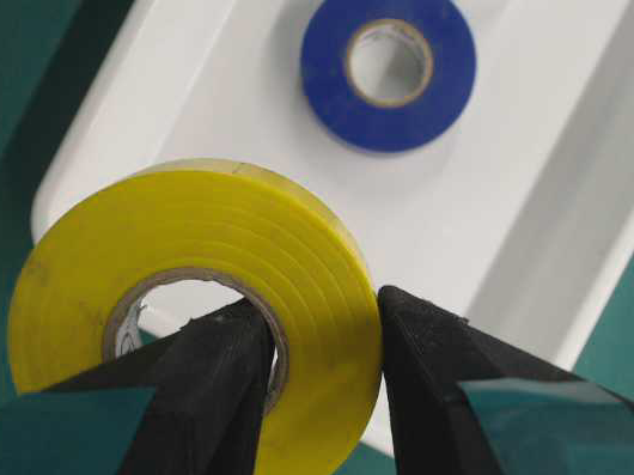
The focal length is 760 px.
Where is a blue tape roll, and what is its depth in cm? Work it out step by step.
Position in the image: (382, 128)
Edges: (303, 75), (474, 75)
Apparent size = 474 - 303 = 171 px
Real size ≈ 7.3 cm
Distance = focal length × real size / apparent size = 760 × 7.3 / 171 = 32.4 cm
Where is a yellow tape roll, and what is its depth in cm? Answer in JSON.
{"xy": [233, 221], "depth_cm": 11.9}
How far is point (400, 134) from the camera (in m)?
0.325
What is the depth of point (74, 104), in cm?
34.0
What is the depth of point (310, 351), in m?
0.127
